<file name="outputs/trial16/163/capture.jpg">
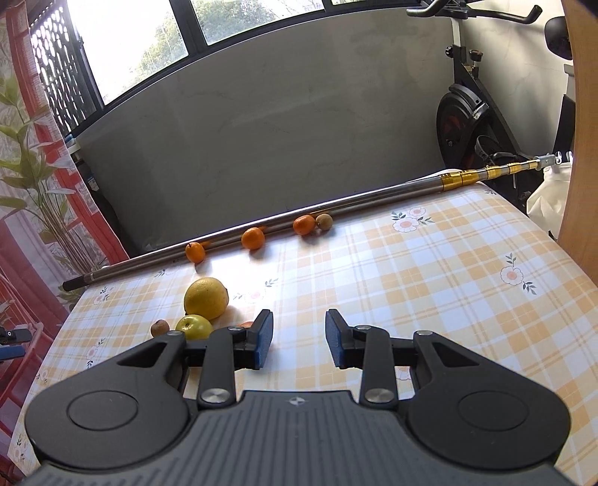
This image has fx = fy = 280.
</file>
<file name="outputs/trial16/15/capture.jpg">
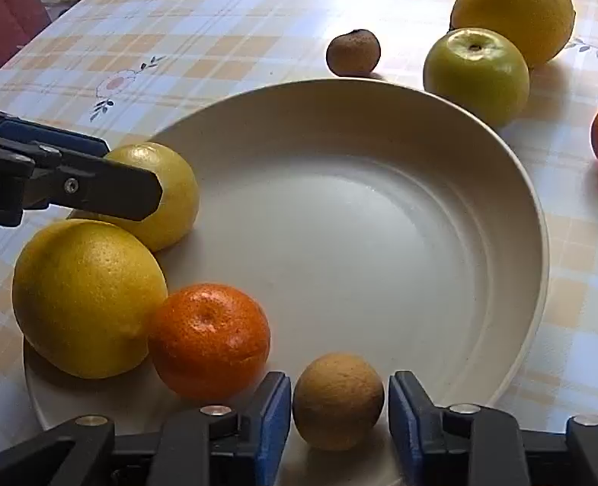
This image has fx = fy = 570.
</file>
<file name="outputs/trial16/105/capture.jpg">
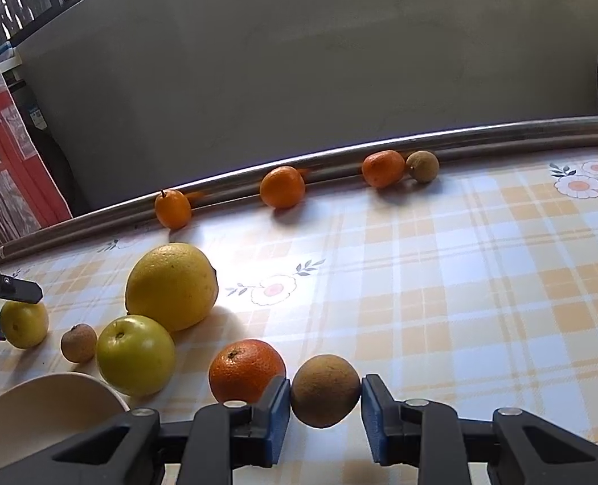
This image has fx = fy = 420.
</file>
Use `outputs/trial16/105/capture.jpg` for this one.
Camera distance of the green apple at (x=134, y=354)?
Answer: Roughly 20.5 cm.
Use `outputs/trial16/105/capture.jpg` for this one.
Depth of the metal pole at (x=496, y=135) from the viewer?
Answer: Roughly 32.9 cm.
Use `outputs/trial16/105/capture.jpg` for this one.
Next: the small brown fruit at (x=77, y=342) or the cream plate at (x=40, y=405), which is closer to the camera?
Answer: The cream plate.
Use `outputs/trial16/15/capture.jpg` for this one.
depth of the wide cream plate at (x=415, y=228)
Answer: Roughly 21.0 cm.
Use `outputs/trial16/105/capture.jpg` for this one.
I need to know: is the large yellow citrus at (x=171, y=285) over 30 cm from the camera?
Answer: Nope.
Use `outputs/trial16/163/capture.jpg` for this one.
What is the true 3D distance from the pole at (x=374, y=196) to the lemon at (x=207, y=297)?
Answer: Roughly 29.8 cm.
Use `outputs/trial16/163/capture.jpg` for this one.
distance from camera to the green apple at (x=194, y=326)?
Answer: Roughly 29.3 cm.
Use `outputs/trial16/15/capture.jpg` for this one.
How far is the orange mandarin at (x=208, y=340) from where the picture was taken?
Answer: Roughly 15.5 cm.
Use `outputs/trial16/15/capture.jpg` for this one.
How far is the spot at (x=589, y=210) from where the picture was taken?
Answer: Roughly 19.8 cm.
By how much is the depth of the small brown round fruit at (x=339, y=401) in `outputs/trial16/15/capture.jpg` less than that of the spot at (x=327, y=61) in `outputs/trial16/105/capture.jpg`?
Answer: 109.4 cm.
